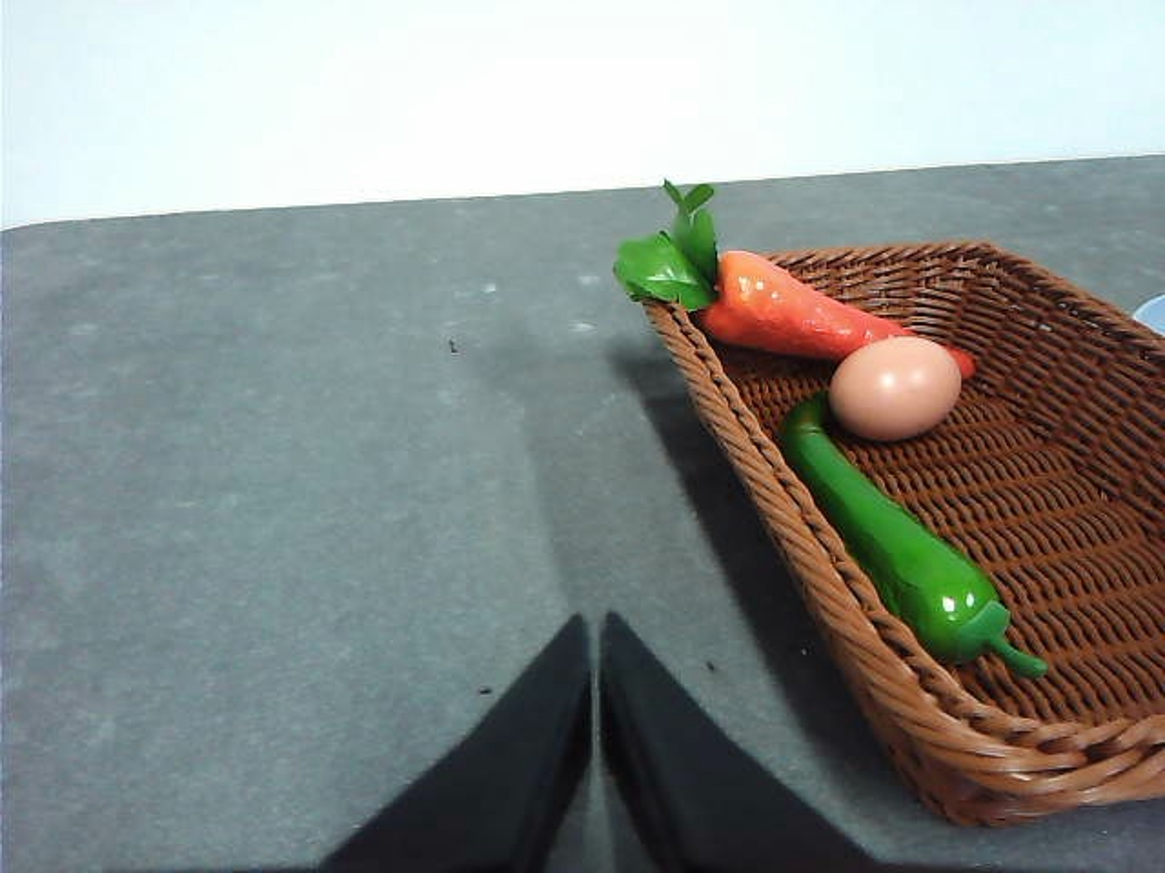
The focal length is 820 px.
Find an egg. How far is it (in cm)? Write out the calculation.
Position in the image: (896, 386)
Endpoints: (837, 417), (953, 359)
Size in the image = sqrt((953 - 837)^2 + (417 - 359)^2) = 130 px
Real size: about 5.4 cm
Distance = focal length * real size / size in the image = 820 * 5.4 / 130 = 34.1 cm
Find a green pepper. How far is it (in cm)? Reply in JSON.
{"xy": [932, 586], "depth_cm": 25.8}
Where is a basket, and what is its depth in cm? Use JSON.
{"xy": [1042, 473], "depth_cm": 36.0}
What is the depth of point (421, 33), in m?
0.654
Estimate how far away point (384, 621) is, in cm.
30.5
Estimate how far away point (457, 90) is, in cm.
68.3
